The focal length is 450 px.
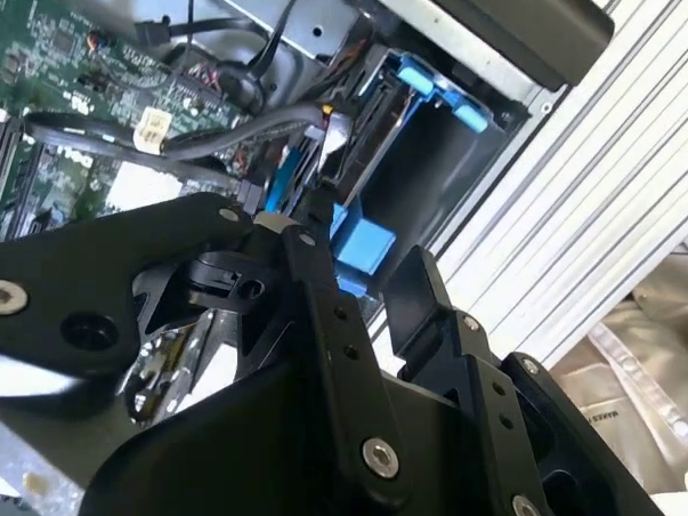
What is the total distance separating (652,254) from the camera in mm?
434

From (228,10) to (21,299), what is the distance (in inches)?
11.86

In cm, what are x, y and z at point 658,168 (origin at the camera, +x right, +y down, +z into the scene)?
(27.6, -7.9, 38.9)

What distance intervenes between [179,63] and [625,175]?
0.374m

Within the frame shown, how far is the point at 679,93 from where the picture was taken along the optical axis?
1.177ft

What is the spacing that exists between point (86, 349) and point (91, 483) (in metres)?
0.017

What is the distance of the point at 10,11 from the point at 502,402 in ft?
1.209

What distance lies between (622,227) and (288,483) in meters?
0.448

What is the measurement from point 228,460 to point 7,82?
0.358 m

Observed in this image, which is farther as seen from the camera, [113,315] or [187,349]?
[187,349]

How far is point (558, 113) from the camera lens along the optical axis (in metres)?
0.362

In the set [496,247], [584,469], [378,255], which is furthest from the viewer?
[496,247]

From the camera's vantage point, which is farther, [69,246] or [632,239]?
[632,239]

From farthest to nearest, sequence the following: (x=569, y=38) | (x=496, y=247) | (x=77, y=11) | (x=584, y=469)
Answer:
1. (x=496, y=247)
2. (x=77, y=11)
3. (x=569, y=38)
4. (x=584, y=469)

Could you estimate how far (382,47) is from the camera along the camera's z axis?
207 mm

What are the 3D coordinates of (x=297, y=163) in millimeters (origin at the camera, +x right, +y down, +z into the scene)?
(-28, -56, 267)

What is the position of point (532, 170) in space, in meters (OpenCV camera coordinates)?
(0.161, -0.075, 0.383)

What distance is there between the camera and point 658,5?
328 mm

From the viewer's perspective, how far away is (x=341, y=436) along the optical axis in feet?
0.208

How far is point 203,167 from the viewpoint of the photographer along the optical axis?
0.637 feet

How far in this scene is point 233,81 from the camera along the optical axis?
0.318 meters

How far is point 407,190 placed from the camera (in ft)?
0.950

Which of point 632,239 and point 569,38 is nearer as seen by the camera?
point 569,38
